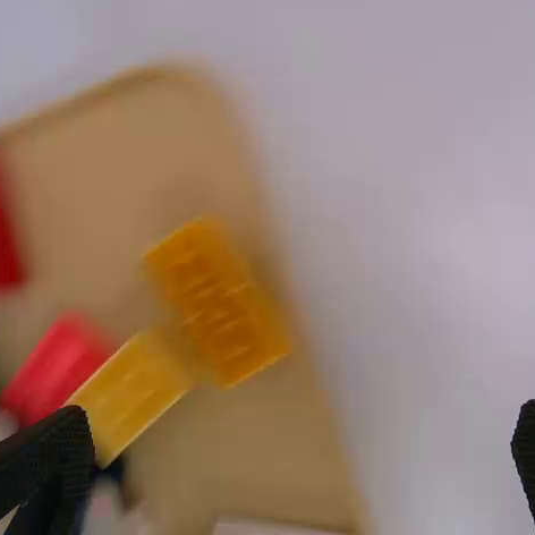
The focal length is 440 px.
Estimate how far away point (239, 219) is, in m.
0.192
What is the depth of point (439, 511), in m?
0.190
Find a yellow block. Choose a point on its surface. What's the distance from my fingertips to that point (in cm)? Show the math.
Where the fingertips would meet: at (304, 427), depth ≈ 9.5 cm
Yellow block: at (197, 273), depth ≈ 17.4 cm
Forward = object depth - fingertip depth = 17.4 - 9.5 = 7.9 cm
Right of the fingertips ≈ -4.2 cm
Down from the fingertips ≈ -3.2 cm
Total distance = √(forward² + right² + down²) = √(7.9² + (-4.2)² + (-3.2)²) = 9.5 cm
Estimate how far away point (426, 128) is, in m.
0.180
